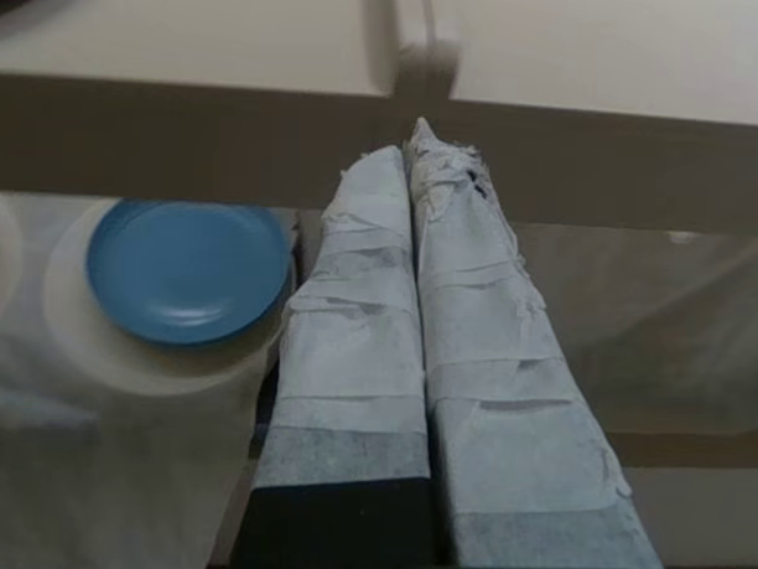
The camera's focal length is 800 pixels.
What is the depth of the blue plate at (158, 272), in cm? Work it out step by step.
Real span ≈ 19.2 cm
Edges: (86, 270), (284, 276)
Apparent span = sqrt((284 - 86)^2 + (276 - 270)^2) = 198 px
Distance = focal length * real span / apparent span = 800 * 19.2 / 198 = 77.6 cm
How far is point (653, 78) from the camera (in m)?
0.421
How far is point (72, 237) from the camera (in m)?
0.811
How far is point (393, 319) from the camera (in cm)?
9.8
